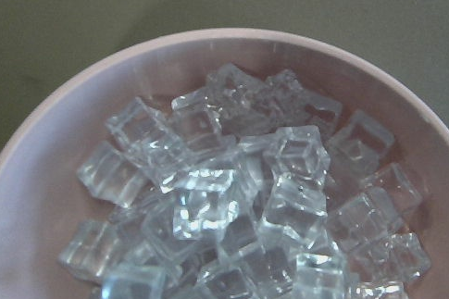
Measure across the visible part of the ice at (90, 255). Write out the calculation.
True span ≈ 2.9 cm
Opposite edges: (76, 277), (110, 225)
Span in the image = √((110 - 76)² + (277 - 225)²) = 62 px
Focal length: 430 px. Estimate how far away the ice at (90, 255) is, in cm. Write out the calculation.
Depth = focal length × true span / span in the image = 430 × 2.9 / 62 = 20.1 cm
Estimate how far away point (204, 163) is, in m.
0.197
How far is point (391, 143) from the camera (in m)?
0.199
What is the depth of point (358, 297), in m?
0.204
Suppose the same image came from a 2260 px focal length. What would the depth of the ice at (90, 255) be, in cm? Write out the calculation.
Depth = focal length × true span / span in the image = 2260 × 2.9 / 62 = 105.7 cm
